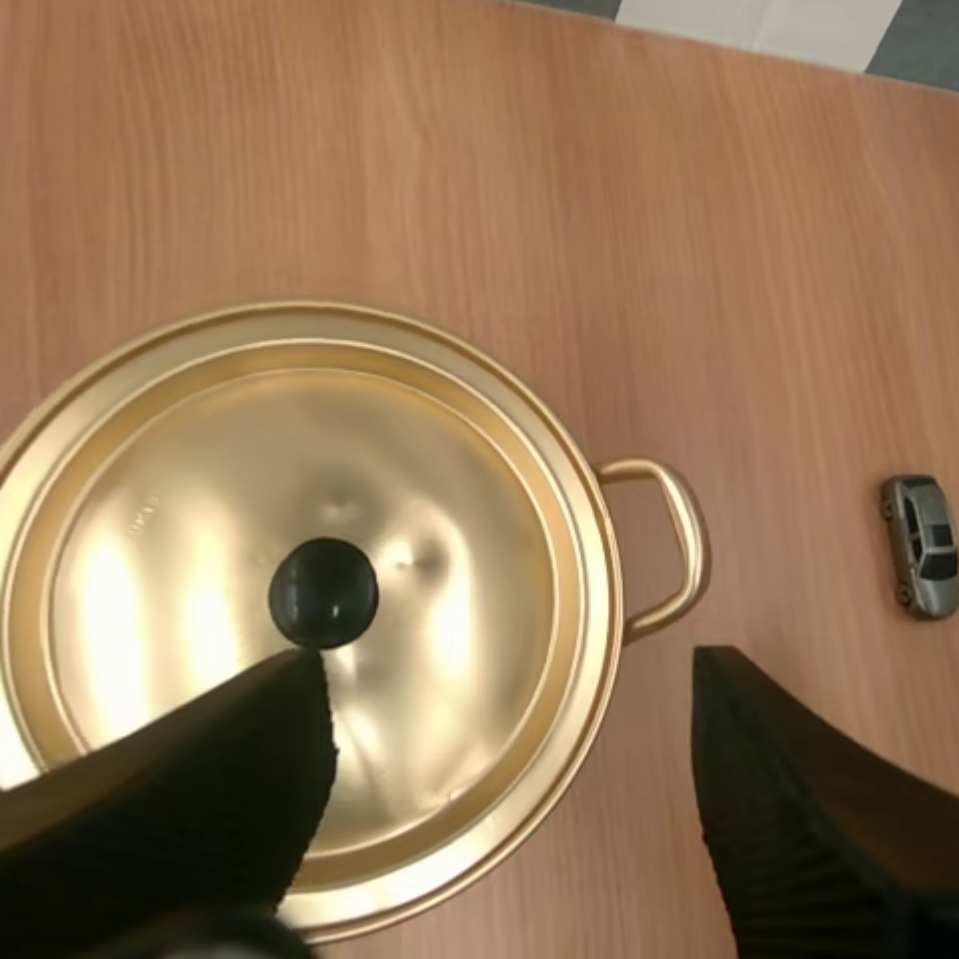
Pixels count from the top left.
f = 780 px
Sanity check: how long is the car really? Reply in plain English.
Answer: A ruler laid along the car would read about 64mm.
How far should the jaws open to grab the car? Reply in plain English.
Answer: The car measures 29mm across.
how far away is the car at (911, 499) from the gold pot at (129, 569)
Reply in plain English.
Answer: Taking depth into account, the gold pot at (129, 569) and the car at (911, 499) are 302mm apart.
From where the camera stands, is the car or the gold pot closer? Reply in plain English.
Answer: Measured from the camera, the closer of the car and the gold pot is the gold pot.
